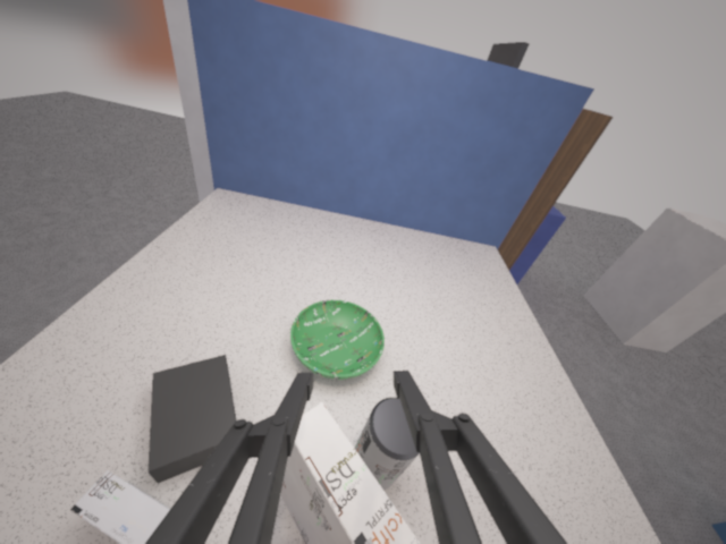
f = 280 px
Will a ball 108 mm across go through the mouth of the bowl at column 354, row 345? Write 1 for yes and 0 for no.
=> 1
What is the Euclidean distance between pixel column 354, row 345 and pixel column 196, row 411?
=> 257 mm
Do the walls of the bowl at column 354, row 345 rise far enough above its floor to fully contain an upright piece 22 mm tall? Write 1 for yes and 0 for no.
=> 1
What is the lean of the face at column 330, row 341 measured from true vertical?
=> 90 degrees
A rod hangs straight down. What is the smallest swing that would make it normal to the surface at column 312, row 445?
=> 0 degrees
